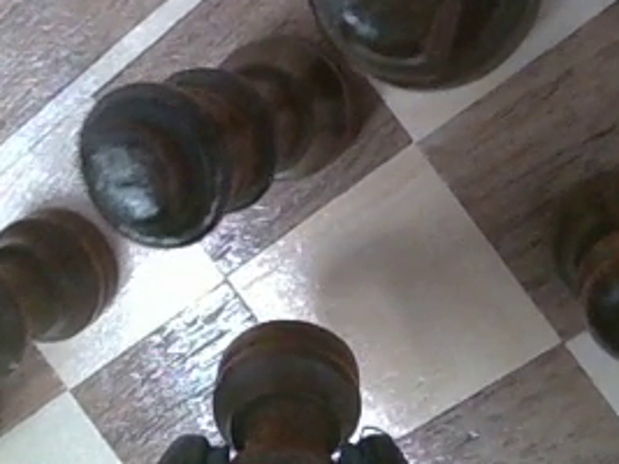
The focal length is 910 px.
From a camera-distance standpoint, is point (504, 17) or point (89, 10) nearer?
point (504, 17)

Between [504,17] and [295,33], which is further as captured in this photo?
[295,33]

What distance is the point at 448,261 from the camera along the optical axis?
0.365 ft

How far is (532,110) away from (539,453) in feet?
0.139

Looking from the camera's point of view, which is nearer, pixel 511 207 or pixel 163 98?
pixel 163 98

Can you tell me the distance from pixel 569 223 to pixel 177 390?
57 mm

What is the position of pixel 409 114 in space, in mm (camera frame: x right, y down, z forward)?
(12, -14, 108)

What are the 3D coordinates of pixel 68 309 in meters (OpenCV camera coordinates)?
(-0.030, 0.010, 0.114)

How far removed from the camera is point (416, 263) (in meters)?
0.112

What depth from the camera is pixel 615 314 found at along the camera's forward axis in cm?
8.2

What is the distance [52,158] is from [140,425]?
1.53 inches

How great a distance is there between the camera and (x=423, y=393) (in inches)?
4.59

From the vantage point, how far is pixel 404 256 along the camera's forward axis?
11.3 centimetres

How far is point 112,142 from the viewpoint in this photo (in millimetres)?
67

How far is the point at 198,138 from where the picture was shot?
0.068m

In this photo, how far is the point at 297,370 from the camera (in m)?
0.096

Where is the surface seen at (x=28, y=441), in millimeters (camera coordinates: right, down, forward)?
(-41, 31, 134)

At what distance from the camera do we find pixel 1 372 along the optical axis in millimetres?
101

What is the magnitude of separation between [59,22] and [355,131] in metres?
0.042

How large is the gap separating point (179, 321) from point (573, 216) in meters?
0.053
